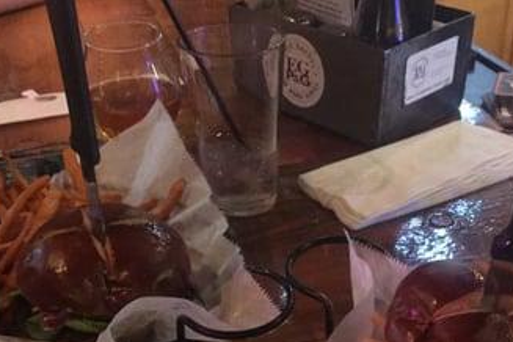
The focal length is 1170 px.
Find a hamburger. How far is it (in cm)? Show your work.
Position in the image: (88, 276)
Edge pixels: (21, 292), (184, 245)
Size in the image = sqrt((184 - 21)**2 + (292 - 245)**2) = 170 px
Physical size ~ 10.4 cm
Distance = focal length * physical size / size in the image = 1170 * 10.4 / 170 = 71.6 cm
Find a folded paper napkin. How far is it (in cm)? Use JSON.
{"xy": [414, 173], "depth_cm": 91.1}
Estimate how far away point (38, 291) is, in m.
0.709
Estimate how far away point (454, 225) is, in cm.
86.7
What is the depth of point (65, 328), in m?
0.725
